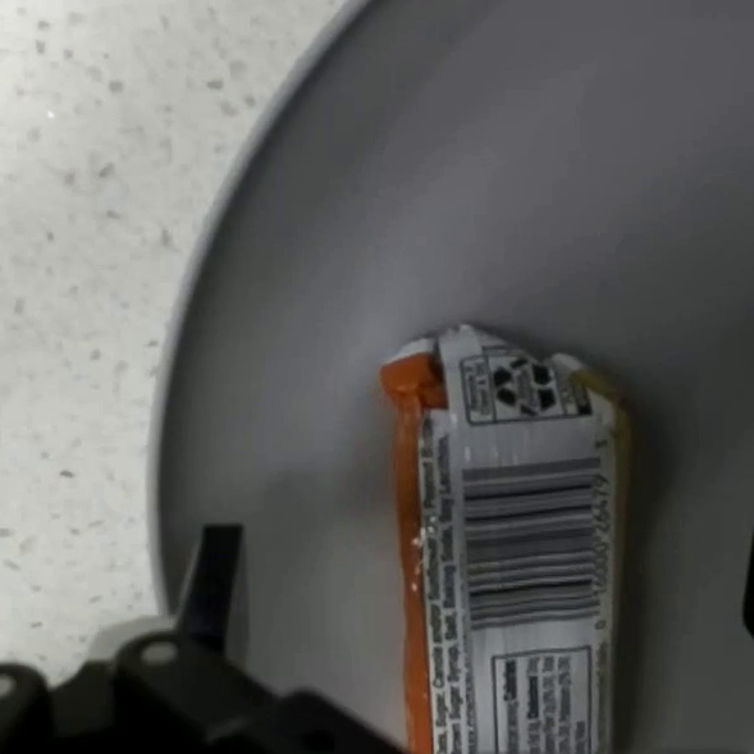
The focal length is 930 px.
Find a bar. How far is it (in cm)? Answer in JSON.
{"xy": [517, 512], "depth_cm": 16.9}
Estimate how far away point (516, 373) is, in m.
0.170
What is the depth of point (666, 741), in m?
0.218
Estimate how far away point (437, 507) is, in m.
0.170
